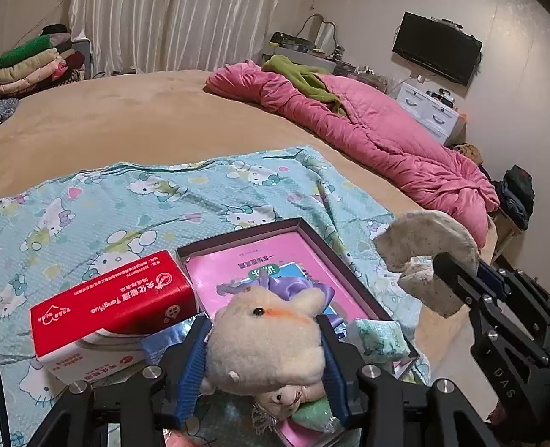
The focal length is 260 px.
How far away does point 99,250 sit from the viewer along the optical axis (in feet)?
1.07

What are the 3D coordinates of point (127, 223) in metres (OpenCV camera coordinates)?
(-0.243, -0.005, 0.382)

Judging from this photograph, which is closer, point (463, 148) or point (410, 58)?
point (463, 148)

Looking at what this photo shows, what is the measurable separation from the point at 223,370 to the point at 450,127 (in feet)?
7.03

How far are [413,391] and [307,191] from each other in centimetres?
53.6

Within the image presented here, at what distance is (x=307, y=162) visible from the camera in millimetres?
670

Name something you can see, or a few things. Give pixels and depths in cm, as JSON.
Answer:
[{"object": "Hello Kitty sheet", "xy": [75, 213], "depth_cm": 36.4}, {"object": "green patterned soft packet", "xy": [382, 337], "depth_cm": 25.8}, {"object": "small beige plush", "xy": [286, 398], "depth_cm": 18.7}, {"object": "open dark box", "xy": [248, 230], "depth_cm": 39.3}, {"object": "cream plush toy", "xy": [265, 335], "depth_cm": 8.9}, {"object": "pink quilt", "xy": [371, 137], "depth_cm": 81.8}]

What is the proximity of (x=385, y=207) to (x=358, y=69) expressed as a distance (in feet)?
7.65

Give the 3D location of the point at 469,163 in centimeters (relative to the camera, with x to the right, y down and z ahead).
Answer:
(91.5, -31.4, 95.5)

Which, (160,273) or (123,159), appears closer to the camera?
(160,273)

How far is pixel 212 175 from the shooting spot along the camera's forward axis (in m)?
0.54

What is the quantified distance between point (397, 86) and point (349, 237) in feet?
7.05

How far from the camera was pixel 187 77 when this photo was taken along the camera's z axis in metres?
1.28

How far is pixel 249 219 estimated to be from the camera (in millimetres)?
467

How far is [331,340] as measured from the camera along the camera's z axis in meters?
0.09

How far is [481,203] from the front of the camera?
0.64 meters

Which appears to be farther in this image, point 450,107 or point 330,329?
point 450,107

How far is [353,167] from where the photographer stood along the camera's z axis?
0.77m
